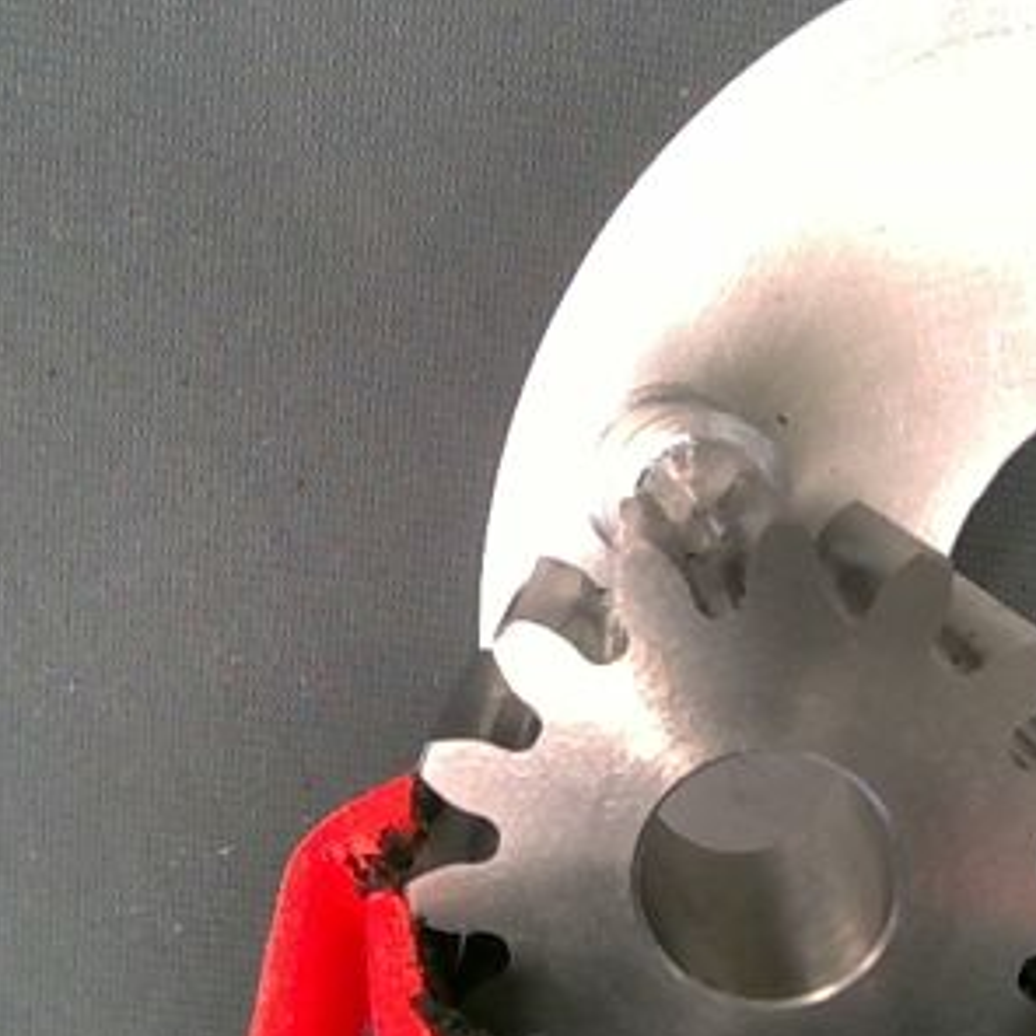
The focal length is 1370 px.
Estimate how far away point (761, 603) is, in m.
0.075
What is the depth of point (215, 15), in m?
0.125
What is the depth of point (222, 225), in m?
0.127
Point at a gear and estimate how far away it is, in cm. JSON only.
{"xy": [775, 813], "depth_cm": 9.1}
